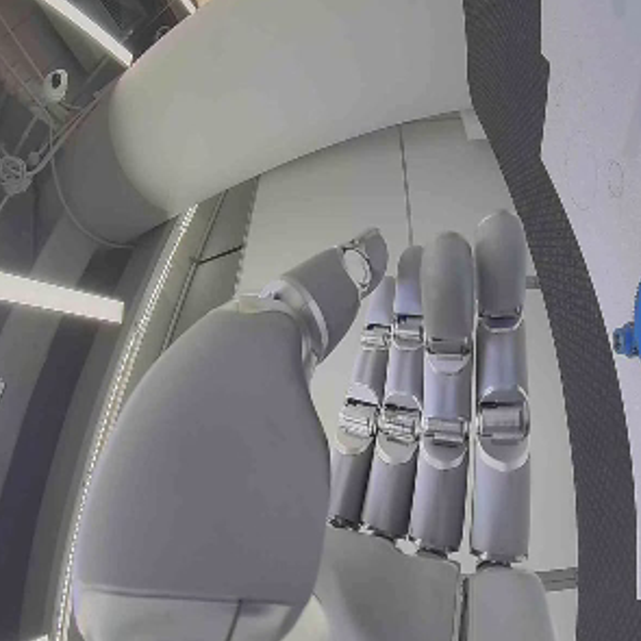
Prompt: what depth is the spot at pixel (287, 211) at
I need it in centimetres. A rough figure will do. Write numbers in words.
Response: one hundred fifty-five centimetres

Prompt: How far off is the spot at pixel (72, 396) from the spot at pixel (72, 261), in centimetres? A rough figure will do. Write numbers in words.
Response: seventy centimetres

Prompt: The spot at pixel (64, 368) is how far from the camera, in centimetres? A rough figure will do. Write numbers in words.
Response: one hundred thirty-nine centimetres

Prompt: How far does the spot at pixel (72, 396) lie from the point of view of this shot, in centimetres? A rough figure will do. Write numbers in words.
Response: one hundred thirty-nine centimetres

Prompt: Estimate how far from the lens the spot at pixel (72, 261) is. I need it in centimetres. A rough figure will do. Write numbers in words.
Response: one hundred forty-nine centimetres

Prompt: Quick check: how far is the spot at pixel (274, 216) from the spot at pixel (64, 368), in centimetres? A rough figure will do. Write numbers in words.
Response: one hundred fifty centimetres

Prompt: So how far away from us is the spot at pixel (274, 216) in this picture, in centimetres? A rough figure will do. Write numbers in words.
Response: one hundred fifty-eight centimetres

Prompt: If you stretched a string from the spot at pixel (387, 190) straight to the spot at pixel (287, 211), how long would it be, in centimetres? A rough figure will do. Write numbers in words.
Response: fifty-three centimetres

